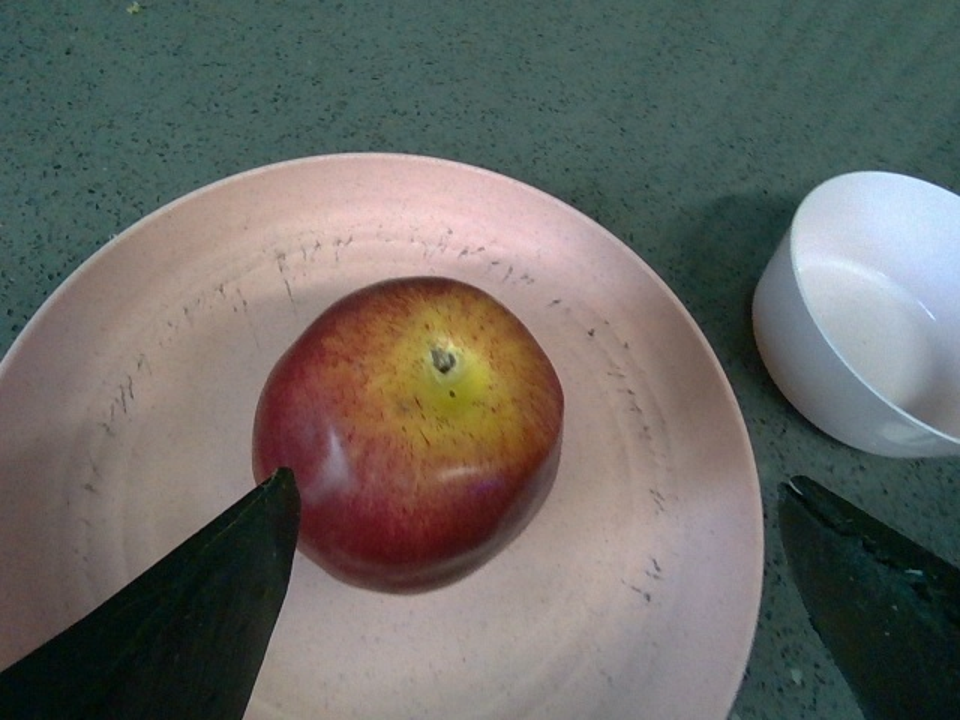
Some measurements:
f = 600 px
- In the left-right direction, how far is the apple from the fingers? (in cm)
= left: 2.3
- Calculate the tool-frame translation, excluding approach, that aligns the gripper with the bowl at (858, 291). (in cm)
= right: 16.1, down: 3.3
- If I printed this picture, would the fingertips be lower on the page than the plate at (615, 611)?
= no
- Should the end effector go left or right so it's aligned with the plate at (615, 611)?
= right
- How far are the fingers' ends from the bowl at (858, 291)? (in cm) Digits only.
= 23.5
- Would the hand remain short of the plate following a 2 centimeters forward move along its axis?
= yes
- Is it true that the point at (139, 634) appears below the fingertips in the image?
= yes
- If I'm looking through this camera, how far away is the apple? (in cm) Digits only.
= 12.5
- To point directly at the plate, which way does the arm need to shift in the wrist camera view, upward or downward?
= down
